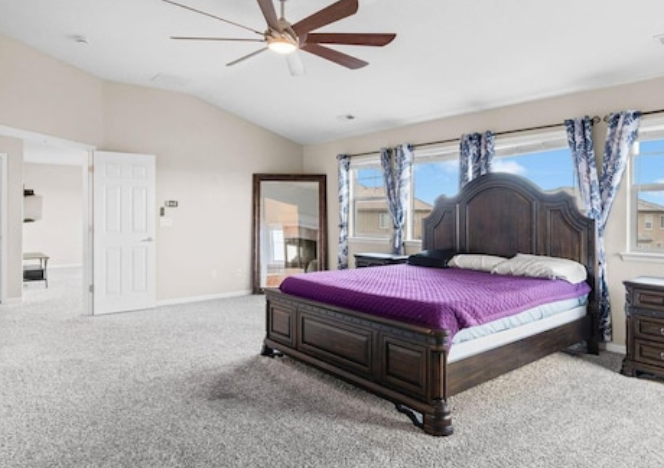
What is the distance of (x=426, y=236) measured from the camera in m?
5.64

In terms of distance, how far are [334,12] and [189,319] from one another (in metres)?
4.24

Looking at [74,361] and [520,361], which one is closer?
[520,361]

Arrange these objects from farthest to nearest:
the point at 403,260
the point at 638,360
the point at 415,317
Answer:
the point at 403,260
the point at 638,360
the point at 415,317

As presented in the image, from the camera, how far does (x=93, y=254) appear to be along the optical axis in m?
6.36

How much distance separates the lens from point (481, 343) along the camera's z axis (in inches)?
116

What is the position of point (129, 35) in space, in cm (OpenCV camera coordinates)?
(-207, -206, 507)

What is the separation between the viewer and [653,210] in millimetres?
3933

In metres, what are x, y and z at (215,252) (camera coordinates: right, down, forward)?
(-1.82, 0.30, 7.56)

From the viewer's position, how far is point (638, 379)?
3367 mm

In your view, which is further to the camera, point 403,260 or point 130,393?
point 403,260

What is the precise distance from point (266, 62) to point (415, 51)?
195 cm

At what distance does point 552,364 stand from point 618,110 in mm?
2454

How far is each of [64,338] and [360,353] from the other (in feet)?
11.9

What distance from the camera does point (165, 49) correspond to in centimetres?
547

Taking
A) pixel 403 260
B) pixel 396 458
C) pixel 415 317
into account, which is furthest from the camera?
pixel 403 260

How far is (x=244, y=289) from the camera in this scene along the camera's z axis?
25.8 ft

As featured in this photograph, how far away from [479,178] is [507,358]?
2.46 metres

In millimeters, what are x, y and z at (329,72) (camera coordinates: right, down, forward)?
(-3, -1904, 5509)

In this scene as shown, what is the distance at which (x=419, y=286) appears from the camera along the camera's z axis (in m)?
3.55

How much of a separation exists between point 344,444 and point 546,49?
12.0 feet

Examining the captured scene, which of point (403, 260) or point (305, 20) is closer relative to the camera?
point (305, 20)

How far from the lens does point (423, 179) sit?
6360mm
